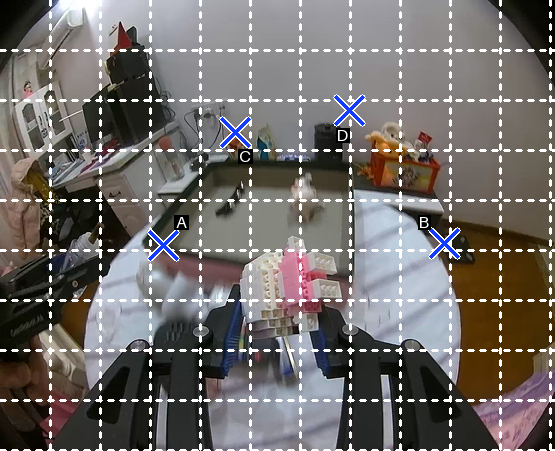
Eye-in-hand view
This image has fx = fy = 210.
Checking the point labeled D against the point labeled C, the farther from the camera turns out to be the point labeled C.
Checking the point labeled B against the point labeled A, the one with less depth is the point labeled A.
